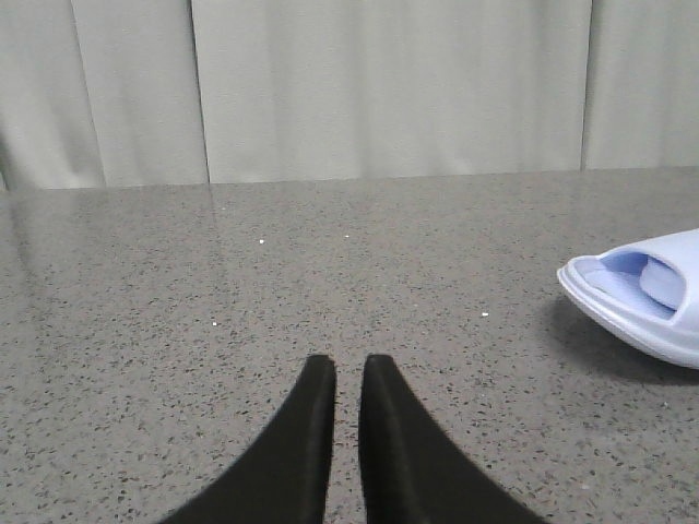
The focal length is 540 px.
**Question:** the depth at the point at (x=652, y=250)?
**Answer:** Approx. 295 millimetres.

**Question:** How far does the point at (x=80, y=366) lie from the point of view of this shot?
**Answer:** Approx. 295 millimetres.

**Question:** What's the range from the camera to the point at (x=23, y=193)?
**Answer:** Approx. 629 millimetres.

**Question:** Estimate the distance between the camera and the point at (x=540, y=159).
**Answer:** Approx. 636 millimetres.

**Question:** Tell me the distance between the point at (x=155, y=439) and the point at (x=540, y=159).
**Answer:** Approx. 534 millimetres.

